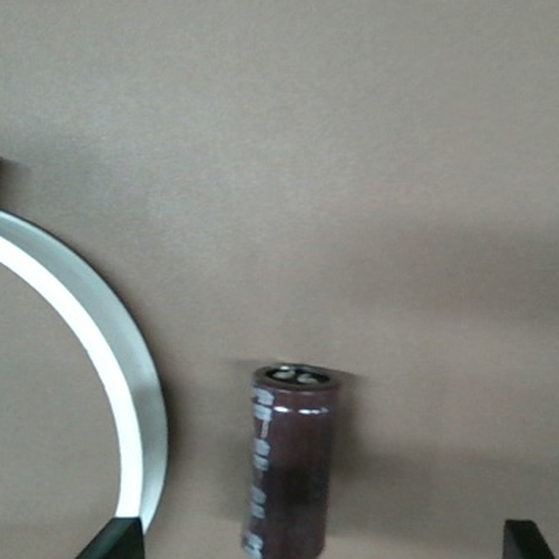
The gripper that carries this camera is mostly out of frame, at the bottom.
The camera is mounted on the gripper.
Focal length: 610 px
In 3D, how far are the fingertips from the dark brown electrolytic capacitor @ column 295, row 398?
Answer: The dark brown electrolytic capacitor @ column 295, row 398 lies roughly 4.7 cm from the fingertips.
